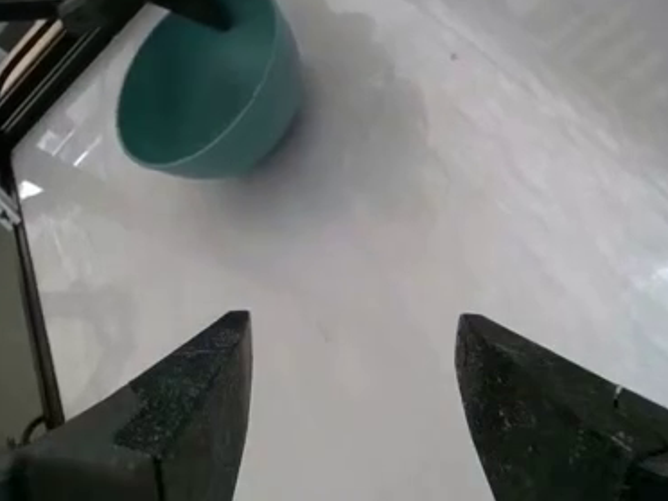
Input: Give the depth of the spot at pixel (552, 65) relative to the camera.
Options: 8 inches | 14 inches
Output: 14 inches
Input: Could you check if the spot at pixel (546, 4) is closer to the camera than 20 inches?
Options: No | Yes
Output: Yes
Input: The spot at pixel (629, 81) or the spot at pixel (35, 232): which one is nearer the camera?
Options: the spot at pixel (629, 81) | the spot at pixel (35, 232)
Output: the spot at pixel (629, 81)
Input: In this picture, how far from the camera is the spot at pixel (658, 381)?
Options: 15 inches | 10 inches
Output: 10 inches
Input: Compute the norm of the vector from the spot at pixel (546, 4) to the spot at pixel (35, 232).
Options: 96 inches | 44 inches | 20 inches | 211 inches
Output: 20 inches
